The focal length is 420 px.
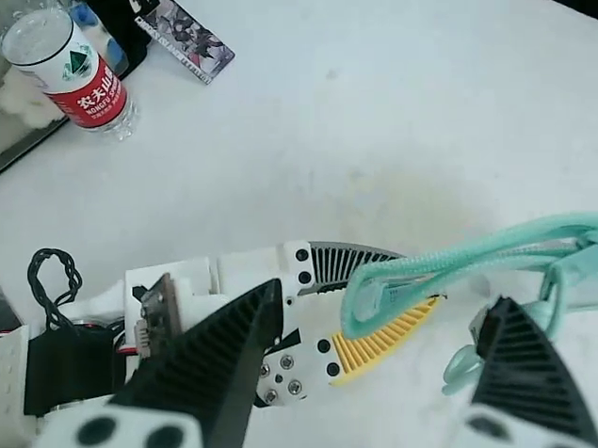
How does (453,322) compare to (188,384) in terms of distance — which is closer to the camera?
(188,384)

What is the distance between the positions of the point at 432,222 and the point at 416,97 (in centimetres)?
12.9

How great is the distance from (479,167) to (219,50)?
294 millimetres

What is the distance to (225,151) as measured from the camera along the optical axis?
419 mm

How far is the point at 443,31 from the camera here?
16.81 inches

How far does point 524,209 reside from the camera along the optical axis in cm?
34.5

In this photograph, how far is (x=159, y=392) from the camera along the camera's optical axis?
8.5 cm

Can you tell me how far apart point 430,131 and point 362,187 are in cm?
8.3

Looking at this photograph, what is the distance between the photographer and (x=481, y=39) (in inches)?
16.33

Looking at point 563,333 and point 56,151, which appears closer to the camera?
point 563,333

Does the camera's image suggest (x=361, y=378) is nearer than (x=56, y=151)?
Yes

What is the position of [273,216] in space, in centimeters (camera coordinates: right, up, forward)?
(-2.3, 0.6, 38.3)

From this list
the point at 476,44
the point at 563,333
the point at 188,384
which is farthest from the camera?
the point at 476,44

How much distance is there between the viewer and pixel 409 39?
431 mm

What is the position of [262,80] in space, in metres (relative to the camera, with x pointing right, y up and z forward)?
(-0.038, 0.150, 0.445)

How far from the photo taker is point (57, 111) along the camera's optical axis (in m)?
0.452

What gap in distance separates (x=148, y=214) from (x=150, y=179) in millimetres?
38

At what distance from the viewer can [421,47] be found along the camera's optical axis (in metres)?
0.424

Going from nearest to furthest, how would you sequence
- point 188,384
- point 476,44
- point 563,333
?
1. point 188,384
2. point 563,333
3. point 476,44

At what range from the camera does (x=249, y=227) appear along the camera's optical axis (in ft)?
1.257

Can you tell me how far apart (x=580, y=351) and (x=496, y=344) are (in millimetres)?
259

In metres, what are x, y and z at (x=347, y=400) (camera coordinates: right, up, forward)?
(0.036, -0.132, 0.316)

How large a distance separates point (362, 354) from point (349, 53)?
34.0 centimetres
